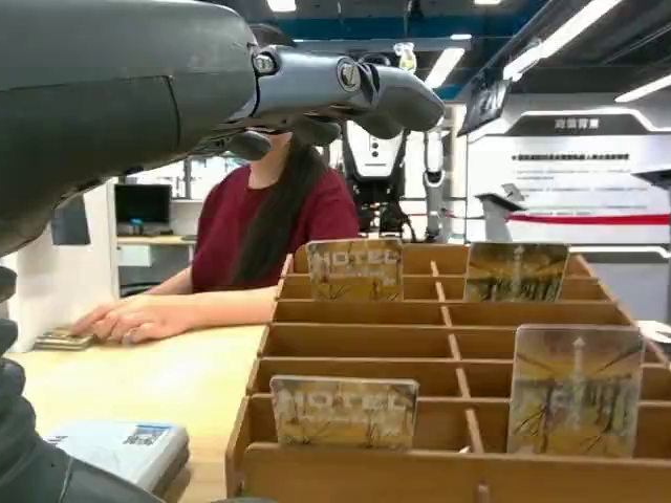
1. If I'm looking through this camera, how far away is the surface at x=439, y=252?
approximately 12.2 in
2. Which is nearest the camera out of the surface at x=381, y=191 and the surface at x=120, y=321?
the surface at x=120, y=321
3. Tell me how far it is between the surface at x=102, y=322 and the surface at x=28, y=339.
approximately 3.1 in
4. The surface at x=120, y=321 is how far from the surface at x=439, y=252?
approximately 15.9 in
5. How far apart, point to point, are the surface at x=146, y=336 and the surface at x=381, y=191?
approximately 62.0 in
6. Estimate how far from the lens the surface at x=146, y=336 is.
approximately 21.3 in
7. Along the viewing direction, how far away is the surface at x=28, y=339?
approximately 19.9 in
